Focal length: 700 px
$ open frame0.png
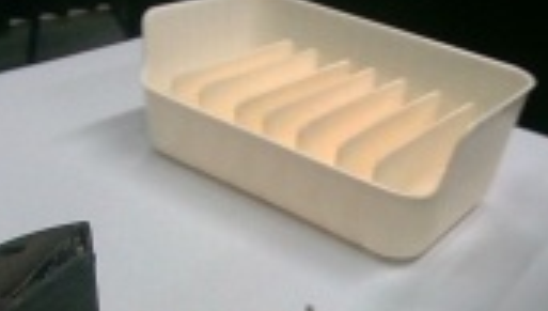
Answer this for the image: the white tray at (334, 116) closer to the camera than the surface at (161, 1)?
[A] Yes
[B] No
A
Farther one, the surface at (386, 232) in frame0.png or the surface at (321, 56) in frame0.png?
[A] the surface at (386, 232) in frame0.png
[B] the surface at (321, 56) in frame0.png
B
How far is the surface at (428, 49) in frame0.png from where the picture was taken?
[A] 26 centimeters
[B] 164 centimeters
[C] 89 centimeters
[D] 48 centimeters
D
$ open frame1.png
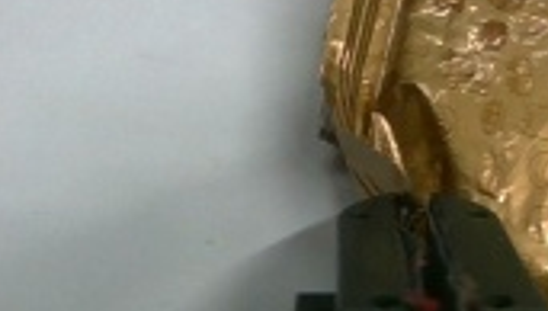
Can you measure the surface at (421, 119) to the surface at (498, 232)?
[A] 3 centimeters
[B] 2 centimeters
B
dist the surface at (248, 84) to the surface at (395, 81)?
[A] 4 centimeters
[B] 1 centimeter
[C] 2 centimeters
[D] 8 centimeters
A
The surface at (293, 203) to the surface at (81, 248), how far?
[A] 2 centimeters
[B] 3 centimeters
B
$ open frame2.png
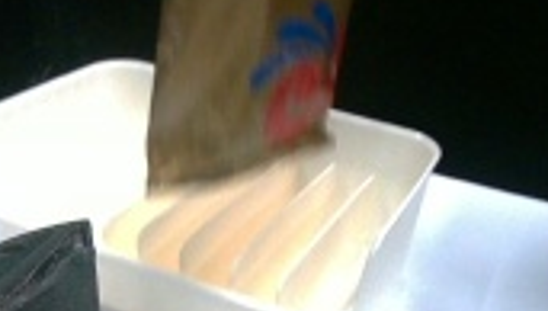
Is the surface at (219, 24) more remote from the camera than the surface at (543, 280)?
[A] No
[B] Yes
A
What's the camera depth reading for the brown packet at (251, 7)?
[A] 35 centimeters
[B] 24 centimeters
B
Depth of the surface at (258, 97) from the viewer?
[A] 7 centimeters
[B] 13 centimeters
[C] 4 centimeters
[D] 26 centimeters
D
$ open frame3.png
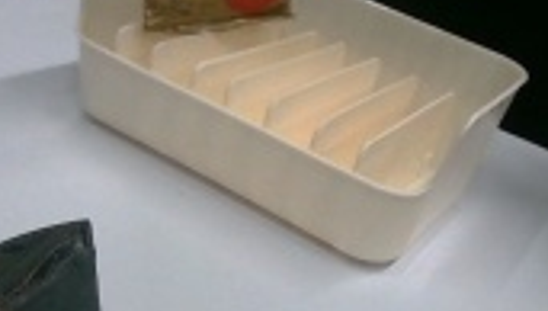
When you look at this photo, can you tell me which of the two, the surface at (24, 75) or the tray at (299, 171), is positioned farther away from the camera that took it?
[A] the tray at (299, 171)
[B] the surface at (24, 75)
B
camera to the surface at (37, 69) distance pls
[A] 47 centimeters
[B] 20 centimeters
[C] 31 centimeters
A
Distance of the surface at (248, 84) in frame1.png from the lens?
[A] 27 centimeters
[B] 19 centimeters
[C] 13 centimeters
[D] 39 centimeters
C
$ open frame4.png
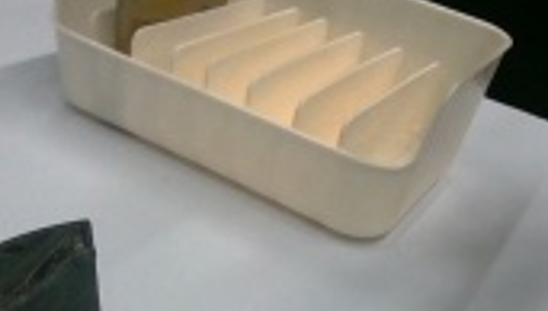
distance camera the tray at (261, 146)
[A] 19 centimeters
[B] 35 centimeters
B
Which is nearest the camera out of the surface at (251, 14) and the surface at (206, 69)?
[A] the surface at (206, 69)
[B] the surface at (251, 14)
A
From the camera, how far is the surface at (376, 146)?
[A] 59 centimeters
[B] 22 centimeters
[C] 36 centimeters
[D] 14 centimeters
C
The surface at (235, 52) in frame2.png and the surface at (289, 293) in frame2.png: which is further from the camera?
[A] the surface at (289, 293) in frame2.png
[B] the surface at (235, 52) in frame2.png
A
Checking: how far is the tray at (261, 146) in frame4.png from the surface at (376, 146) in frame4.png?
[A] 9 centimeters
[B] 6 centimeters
B
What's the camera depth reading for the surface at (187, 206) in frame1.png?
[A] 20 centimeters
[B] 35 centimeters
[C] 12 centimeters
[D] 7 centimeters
C
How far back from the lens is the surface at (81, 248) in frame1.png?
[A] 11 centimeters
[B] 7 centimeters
A
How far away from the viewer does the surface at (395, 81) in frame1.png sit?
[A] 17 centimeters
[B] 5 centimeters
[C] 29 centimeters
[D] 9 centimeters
D
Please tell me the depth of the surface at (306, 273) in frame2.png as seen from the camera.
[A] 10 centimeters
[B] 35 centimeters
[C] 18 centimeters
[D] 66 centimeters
B
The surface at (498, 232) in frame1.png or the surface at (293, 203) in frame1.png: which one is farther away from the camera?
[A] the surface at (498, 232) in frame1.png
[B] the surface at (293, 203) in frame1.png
B
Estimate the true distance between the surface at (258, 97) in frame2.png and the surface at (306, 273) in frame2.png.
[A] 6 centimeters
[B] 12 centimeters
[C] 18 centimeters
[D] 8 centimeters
B
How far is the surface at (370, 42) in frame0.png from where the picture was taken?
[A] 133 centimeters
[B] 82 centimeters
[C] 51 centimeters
C
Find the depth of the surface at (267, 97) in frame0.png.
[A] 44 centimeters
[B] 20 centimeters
A
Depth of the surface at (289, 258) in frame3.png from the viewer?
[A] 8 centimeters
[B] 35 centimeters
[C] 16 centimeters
B
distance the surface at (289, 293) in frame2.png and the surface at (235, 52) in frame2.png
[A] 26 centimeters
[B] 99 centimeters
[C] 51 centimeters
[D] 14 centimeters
D
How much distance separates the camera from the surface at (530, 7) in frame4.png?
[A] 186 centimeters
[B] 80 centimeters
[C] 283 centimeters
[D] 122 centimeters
B
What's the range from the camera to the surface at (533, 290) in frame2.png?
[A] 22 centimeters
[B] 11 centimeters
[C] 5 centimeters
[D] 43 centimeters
D
